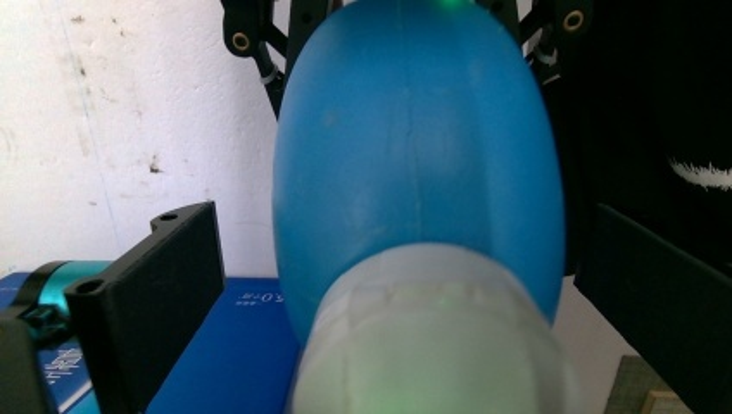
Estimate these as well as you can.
For this image, determine the depth of point [233, 138]. Answer in centimeters. Answer: 26.1 centimetres
Which object lies further away from the lens, point [335, 116] or point [87, 202]? Answer: point [87, 202]
Of the two, point [140, 359] and point [42, 52], which one is farther back? Answer: point [42, 52]
distance point [140, 94] and point [87, 202]
Answer in centimeters. Answer: 9.5 centimetres
Could you figure out which of point [140, 94] and point [363, 225] is farther away? Answer: point [140, 94]
